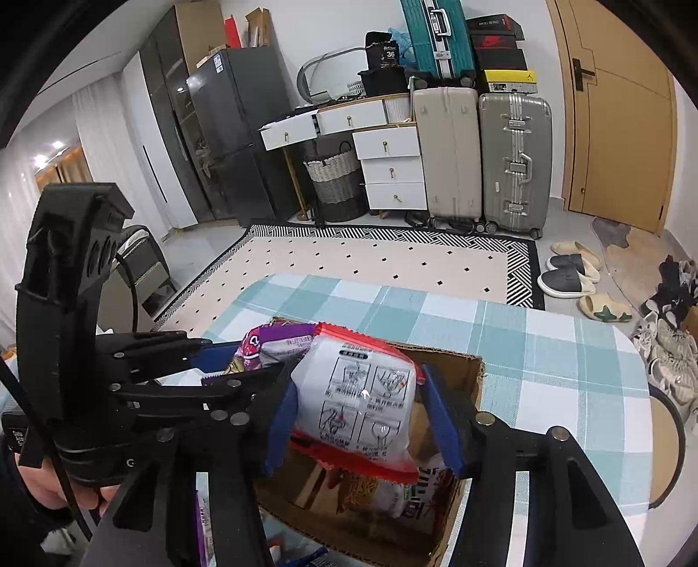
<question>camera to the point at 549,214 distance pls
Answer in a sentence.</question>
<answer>The point at 549,214 has a depth from the camera of 1557 mm.</answer>
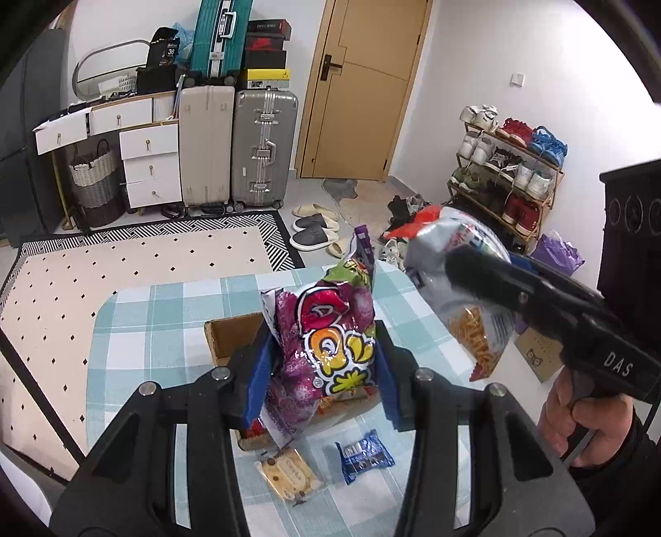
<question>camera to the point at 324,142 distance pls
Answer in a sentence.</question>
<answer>The point at 324,142 has a depth from the camera of 2397 mm.</answer>
